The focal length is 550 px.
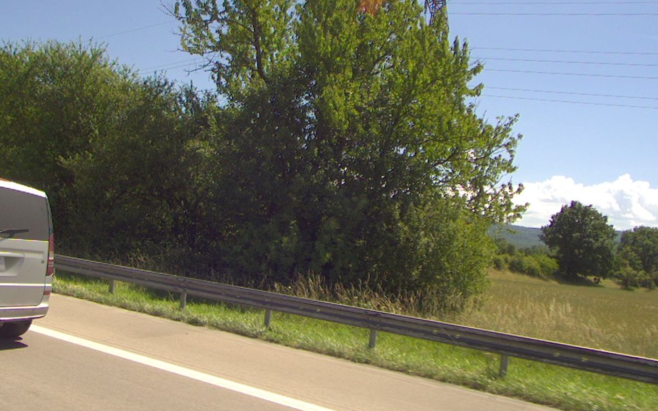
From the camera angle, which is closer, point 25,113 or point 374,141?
point 374,141

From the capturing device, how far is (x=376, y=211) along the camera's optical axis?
63.2ft

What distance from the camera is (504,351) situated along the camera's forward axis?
828 centimetres

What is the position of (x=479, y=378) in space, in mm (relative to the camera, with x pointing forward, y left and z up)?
(7892, -2066, -2316)

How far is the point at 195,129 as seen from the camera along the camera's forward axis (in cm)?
2122

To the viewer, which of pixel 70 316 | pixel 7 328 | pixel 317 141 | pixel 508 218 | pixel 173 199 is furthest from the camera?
pixel 173 199

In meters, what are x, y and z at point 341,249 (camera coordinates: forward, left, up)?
(14.95, -0.32, -1.13)

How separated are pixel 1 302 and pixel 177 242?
44.8ft

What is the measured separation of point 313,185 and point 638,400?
365 inches

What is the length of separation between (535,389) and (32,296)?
21.2 feet

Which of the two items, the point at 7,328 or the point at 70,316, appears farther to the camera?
the point at 70,316

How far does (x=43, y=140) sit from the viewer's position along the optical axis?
1952 cm

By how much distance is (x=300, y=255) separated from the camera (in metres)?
15.9

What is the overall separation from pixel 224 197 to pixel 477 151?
319 inches

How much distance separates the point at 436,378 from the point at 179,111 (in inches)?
497

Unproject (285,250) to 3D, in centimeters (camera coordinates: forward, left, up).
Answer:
(1478, 117, -117)

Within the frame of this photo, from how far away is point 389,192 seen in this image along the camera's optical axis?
15.9 meters

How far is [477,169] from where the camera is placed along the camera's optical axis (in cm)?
1912

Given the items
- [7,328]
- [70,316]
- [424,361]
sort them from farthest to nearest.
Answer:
[424,361] → [70,316] → [7,328]

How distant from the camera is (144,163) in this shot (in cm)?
1727

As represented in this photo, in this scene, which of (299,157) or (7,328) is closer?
(7,328)

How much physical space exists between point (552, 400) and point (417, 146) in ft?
38.2

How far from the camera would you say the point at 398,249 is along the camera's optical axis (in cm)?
1509
